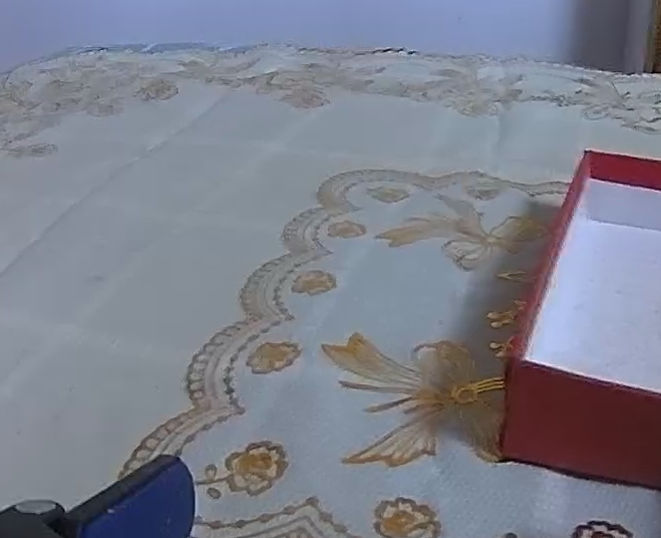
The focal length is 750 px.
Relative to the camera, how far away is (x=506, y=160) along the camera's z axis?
0.421 metres

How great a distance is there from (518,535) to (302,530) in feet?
0.181

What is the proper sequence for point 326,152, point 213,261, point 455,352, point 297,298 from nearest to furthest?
point 455,352
point 297,298
point 213,261
point 326,152

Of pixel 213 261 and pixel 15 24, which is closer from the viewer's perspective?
pixel 213 261

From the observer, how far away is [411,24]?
3.052 feet

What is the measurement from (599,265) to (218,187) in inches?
7.88

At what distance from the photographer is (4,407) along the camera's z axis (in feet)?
0.760

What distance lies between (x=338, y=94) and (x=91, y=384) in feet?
1.167

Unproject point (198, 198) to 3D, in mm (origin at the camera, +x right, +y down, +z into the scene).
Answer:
(-69, -36, 383)

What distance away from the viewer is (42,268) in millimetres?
319

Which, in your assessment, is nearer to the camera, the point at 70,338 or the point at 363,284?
the point at 70,338

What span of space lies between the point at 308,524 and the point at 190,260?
0.525 ft

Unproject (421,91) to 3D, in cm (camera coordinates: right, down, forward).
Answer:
(6.6, -13.3, 54.7)

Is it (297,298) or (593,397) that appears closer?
(593,397)

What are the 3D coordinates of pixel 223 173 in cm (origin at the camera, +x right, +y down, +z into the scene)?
(-6.1, -5.3, 41.4)

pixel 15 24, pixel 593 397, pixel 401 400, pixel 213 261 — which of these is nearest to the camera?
pixel 593 397

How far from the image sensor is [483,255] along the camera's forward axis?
1.042 feet

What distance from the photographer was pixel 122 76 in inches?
24.47

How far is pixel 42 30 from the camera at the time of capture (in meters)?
0.975

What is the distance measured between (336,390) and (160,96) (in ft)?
1.272

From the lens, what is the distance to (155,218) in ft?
1.182

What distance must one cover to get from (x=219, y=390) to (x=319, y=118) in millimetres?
294

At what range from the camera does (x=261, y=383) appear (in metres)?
0.241
